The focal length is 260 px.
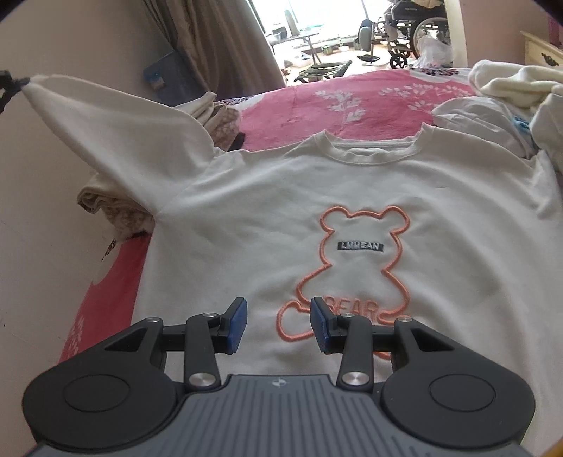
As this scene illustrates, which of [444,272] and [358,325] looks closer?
[358,325]

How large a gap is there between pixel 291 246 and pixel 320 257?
1.51 inches

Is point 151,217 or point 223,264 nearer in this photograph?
point 223,264

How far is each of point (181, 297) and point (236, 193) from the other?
179mm

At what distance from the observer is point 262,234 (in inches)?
12.82

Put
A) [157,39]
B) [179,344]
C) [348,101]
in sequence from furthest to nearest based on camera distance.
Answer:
[157,39] > [348,101] > [179,344]

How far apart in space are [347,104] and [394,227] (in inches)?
13.01

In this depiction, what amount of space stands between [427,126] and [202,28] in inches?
57.52

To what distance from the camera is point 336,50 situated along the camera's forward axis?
2082 mm

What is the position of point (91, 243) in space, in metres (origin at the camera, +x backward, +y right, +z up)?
(-0.979, -0.881, -0.021)

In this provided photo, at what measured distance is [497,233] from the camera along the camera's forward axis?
211mm

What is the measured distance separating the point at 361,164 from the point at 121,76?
1462mm

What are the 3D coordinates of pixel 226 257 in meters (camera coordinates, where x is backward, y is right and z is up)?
(-0.320, -0.068, -0.024)

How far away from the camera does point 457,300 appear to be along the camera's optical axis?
19.2 centimetres

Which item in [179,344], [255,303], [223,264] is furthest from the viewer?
[223,264]

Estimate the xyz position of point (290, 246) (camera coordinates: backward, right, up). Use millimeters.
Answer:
(-300, 10, -9)

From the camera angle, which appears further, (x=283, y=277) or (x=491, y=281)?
(x=283, y=277)

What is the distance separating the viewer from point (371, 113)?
1.395 feet

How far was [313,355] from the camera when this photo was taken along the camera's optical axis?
212 mm

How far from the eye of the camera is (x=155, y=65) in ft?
3.694

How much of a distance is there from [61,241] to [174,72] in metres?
1.080

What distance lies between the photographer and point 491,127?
28.2 cm

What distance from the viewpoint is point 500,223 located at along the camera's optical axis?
0.216m
